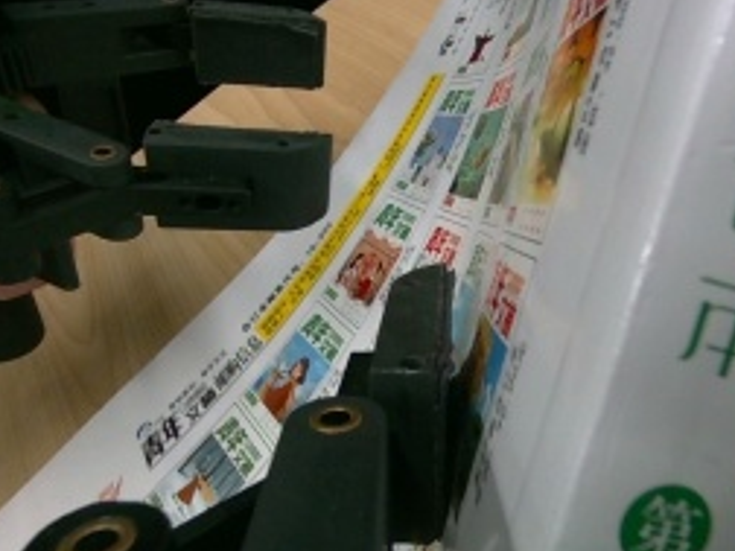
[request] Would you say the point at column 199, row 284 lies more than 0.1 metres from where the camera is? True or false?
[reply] True.
